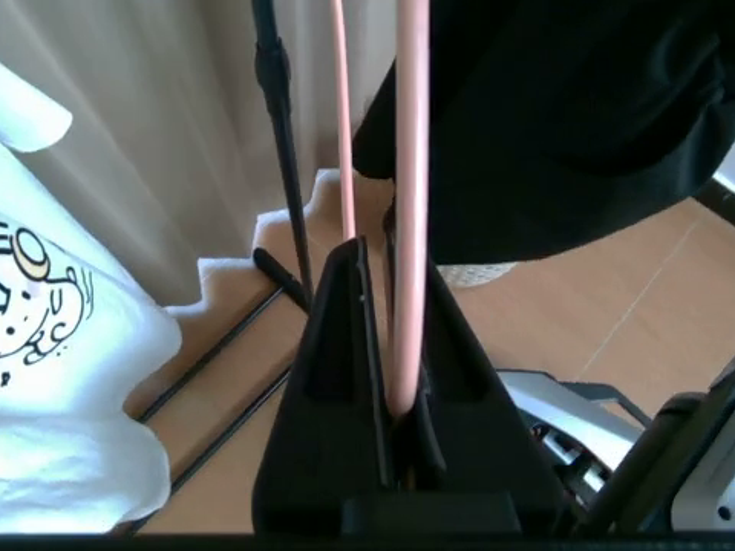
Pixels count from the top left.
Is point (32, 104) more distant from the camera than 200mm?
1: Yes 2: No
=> 1
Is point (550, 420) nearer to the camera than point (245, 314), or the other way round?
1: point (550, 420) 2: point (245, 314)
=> 1
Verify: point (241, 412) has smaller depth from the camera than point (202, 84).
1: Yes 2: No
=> 2
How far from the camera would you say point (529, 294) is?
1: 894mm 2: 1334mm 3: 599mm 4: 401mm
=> 2
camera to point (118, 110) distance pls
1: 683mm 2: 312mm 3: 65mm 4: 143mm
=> 1
